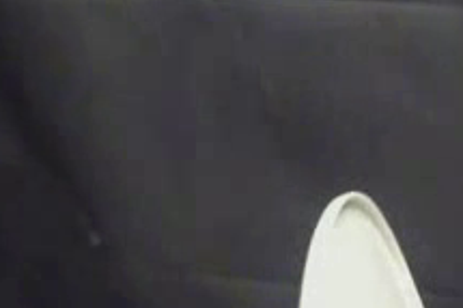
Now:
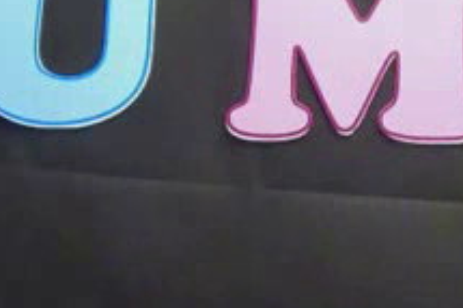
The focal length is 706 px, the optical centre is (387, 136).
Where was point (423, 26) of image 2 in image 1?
out of view
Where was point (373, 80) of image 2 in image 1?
out of view
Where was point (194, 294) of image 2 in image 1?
[414, 140]
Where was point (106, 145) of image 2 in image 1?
out of view
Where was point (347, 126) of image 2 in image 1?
out of view
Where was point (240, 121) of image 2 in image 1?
out of view
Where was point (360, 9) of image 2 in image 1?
out of view
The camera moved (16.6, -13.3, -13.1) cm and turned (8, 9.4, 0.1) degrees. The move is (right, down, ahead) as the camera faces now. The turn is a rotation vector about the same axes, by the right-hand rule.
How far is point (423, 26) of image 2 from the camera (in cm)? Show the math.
In image 1: out of view, so can't triangulate
Depth by eye ≈ 100.2 cm
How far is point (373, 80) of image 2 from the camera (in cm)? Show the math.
In image 1: out of view, so can't triangulate
Depth by eye ≈ 98.8 cm
